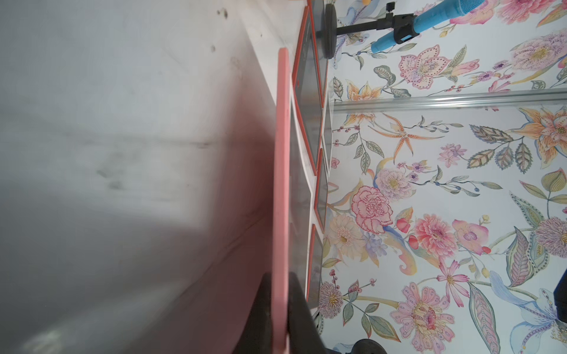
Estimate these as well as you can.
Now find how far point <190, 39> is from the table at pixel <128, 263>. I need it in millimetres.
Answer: About 75 mm.
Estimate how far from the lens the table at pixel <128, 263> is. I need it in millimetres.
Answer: About 60 mm.
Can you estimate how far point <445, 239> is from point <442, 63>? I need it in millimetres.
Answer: About 535 mm.
